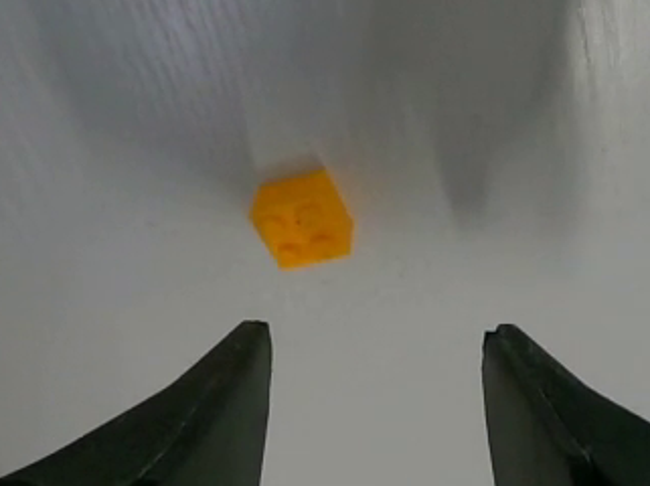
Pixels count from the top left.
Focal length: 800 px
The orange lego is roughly 1.8 centimeters across.
